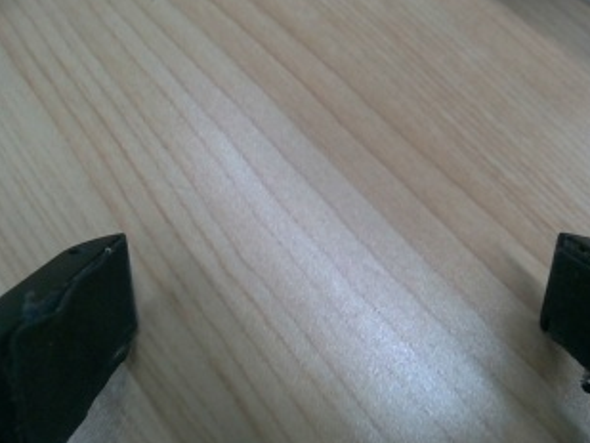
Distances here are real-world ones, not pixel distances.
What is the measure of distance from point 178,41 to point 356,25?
58 mm

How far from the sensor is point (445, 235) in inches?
4.14

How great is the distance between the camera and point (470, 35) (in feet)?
0.44

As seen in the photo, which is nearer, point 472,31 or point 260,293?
point 260,293

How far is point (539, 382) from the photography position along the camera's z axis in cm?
9.0

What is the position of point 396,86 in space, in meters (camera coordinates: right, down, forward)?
(0.031, -0.041, 0.125)

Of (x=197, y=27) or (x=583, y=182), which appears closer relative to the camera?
(x=583, y=182)

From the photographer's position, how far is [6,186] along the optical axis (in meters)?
0.12

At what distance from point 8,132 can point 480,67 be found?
14.3 cm

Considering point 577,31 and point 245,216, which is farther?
point 577,31

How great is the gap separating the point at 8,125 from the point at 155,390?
9.1cm

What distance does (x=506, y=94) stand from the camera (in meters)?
0.12

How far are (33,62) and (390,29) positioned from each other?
11.6cm

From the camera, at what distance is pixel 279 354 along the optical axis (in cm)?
9.4

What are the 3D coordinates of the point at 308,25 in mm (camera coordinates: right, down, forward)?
(5, -65, 137)

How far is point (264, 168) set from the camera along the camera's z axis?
11.5cm

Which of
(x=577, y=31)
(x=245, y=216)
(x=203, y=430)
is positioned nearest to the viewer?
(x=203, y=430)

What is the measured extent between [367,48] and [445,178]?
51mm

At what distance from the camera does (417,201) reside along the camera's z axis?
4.30 inches

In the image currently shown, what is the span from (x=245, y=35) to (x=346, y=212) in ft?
0.23

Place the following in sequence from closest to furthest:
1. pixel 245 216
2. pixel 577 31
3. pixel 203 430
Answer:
1. pixel 203 430
2. pixel 245 216
3. pixel 577 31

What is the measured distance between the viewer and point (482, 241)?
104mm

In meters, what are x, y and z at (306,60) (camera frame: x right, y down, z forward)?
(0.004, -0.051, 0.131)
